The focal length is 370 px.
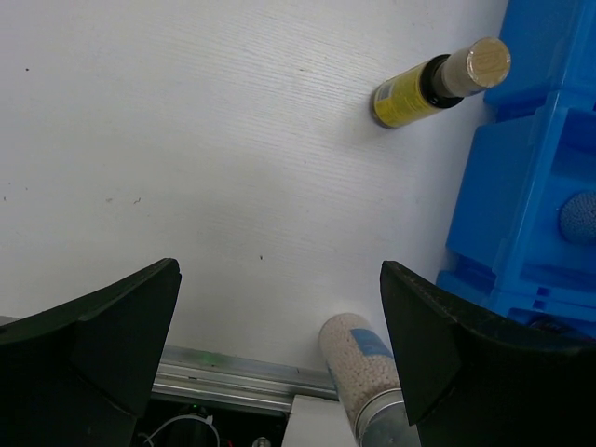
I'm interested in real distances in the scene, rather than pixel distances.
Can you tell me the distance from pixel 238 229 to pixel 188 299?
0.286 ft

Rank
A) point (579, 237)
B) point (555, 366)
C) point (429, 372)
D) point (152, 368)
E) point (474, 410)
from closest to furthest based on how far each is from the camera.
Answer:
point (555, 366) → point (474, 410) → point (429, 372) → point (152, 368) → point (579, 237)

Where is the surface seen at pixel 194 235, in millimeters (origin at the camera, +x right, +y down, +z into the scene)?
(-94, 8, 356)

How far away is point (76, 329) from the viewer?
80 mm

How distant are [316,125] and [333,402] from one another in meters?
0.29

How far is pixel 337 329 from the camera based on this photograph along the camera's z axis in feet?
1.18

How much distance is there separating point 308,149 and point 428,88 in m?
0.13

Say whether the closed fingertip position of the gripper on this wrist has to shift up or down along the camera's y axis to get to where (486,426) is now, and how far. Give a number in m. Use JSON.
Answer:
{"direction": "down", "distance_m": 0.022}

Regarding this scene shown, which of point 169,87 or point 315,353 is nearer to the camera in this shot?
point 169,87

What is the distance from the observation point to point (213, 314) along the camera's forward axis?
371 millimetres

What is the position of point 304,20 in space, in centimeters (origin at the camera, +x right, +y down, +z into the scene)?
(1.2, -19.0, 33.5)

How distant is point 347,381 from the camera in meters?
0.29

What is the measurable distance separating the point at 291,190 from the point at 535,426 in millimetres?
310

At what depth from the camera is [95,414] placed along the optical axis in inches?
3.47

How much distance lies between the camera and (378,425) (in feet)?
0.79

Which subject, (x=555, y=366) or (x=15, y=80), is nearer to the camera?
(x=555, y=366)

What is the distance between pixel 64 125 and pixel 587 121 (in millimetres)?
439

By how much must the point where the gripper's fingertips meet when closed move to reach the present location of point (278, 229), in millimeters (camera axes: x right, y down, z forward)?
(-6, -14, 214)

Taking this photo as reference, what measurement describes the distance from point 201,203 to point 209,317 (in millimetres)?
116

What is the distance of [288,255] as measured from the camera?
14.51 inches

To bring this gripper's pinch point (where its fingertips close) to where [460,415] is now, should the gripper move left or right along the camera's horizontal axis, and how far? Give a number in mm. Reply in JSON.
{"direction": "right", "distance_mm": 42}

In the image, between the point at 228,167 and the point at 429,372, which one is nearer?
the point at 429,372

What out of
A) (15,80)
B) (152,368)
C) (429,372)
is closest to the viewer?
(429,372)

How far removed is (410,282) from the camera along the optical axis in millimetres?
115

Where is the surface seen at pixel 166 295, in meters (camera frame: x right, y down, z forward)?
(-0.046, 0.025, 0.135)

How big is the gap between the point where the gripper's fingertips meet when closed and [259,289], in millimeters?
228

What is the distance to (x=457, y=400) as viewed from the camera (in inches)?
3.15
